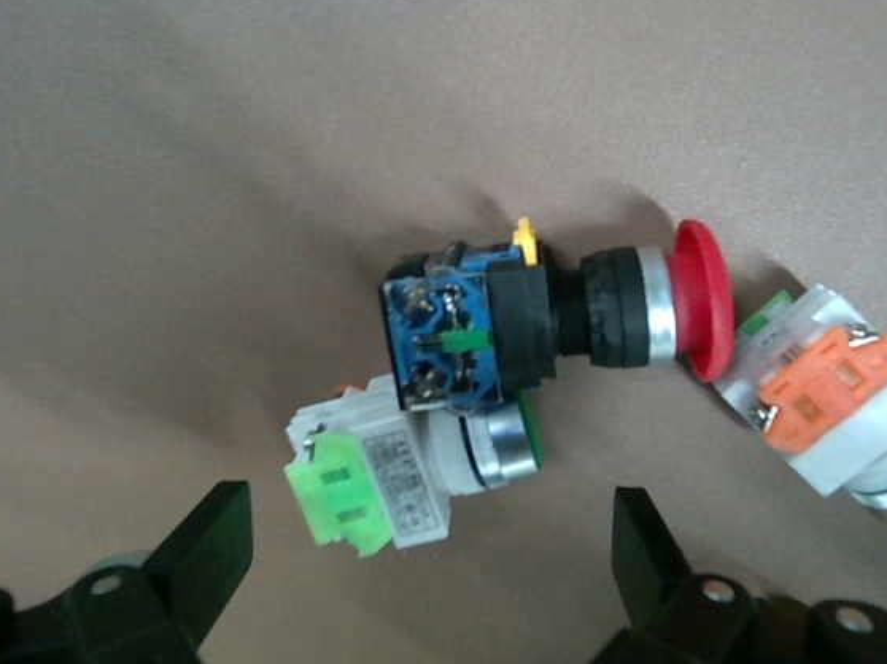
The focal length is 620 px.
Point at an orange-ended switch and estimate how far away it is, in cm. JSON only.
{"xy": [828, 382], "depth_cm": 14.0}
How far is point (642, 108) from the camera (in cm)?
15.2
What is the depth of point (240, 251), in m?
0.17
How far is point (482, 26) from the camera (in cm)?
14.8
